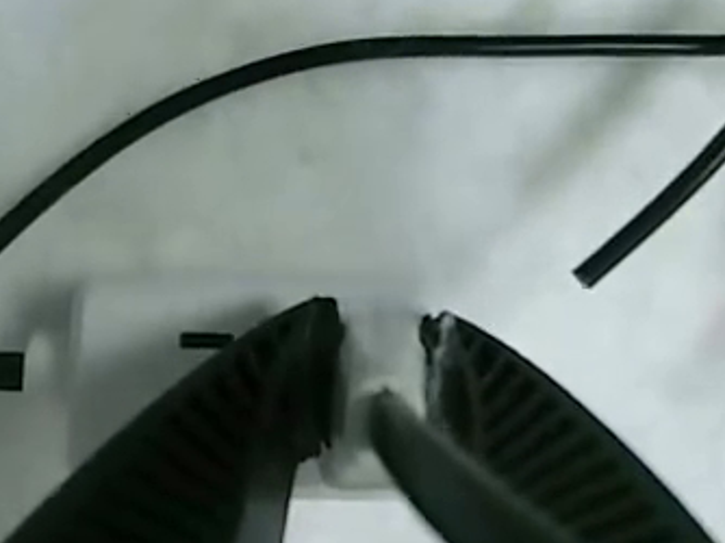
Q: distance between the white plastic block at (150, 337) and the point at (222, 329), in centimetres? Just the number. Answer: 1.0
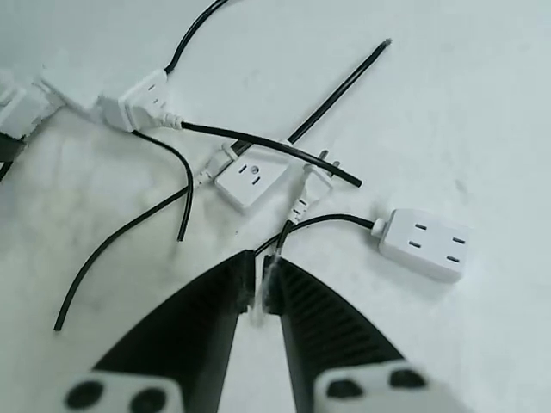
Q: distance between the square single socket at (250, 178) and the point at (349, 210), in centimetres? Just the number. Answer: 6.6
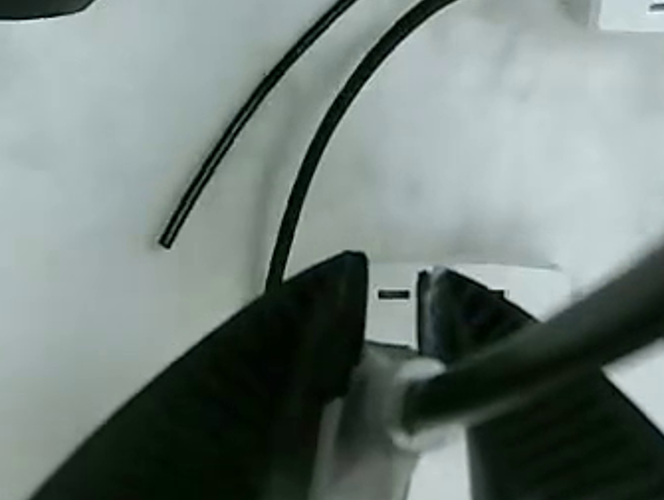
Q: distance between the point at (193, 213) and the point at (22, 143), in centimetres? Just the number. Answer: 5.0
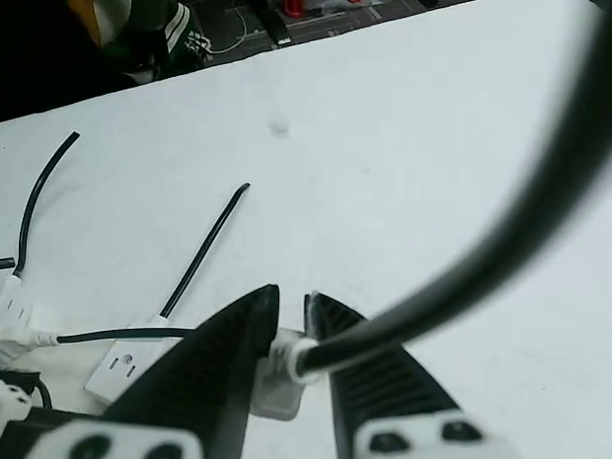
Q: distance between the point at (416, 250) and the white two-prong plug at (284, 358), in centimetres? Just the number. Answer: 19.8
